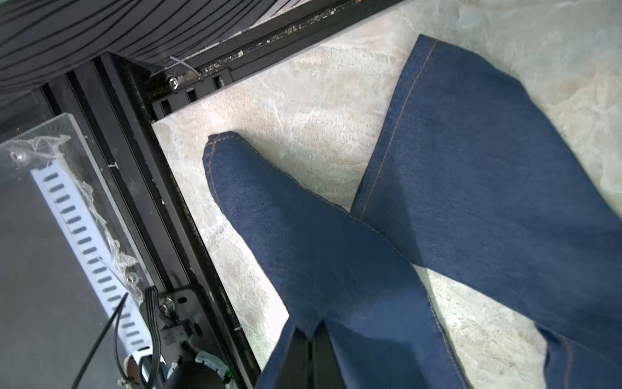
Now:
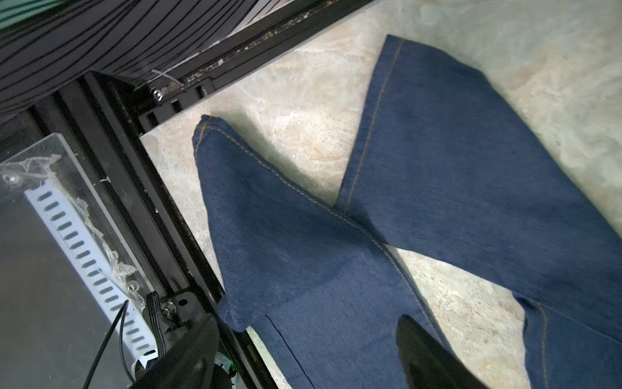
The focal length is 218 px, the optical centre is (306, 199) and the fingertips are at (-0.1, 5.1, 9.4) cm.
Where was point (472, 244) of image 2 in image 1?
[494, 267]
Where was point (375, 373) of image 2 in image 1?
out of view
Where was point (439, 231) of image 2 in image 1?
[458, 250]
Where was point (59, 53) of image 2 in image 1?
[74, 31]
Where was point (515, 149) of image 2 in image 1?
[550, 168]
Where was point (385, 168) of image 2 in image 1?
[406, 177]
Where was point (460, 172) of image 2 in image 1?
[487, 188]
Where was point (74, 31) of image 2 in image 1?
[88, 11]
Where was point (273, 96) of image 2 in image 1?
[294, 91]
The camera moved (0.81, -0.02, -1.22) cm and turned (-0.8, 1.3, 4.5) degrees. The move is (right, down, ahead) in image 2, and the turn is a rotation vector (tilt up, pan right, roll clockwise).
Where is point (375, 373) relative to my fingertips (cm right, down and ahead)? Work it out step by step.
Same point in image 1: out of view, so can't triangulate
Estimated depth: about 26.0 cm
Right of the camera: about 8.4 cm
Down from the camera: about 19.4 cm
Offset = (right, down, depth) - fingertips = (8.4, 19.4, 26.0) - (-0.1, 5.1, 9.4) = (8.5, 14.3, 16.6) cm
Between the fingers? no
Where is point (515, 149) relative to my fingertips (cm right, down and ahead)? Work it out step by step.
Same point in image 1: (550, 168)
Lens distortion: small
With the camera's turn undone = (550, 168) rotated by (0.8, -1.3, -4.5) degrees = (537, 147)
Parallax in x = 537 - 515 = 22 px
Pixels from centre = 537 - 306 = 231 px
Depth = (focal length * move right - pixels from centre * move ahead) / parallax = (218 * 0.81 - 231 * (-1.22)) / 22 = (176.58 - (-281.82)) / 22 = 458.4 / 22 = 20.8 cm
Right of the camera: about 20.0 cm
Down from the camera: about -4.5 cm
Offset = (right, down, depth) - fingertips = (20.0, -4.5, 20.8) - (-0.1, 5.1, 9.4) = (20.1, -9.6, 11.4) cm
Between the fingers? no
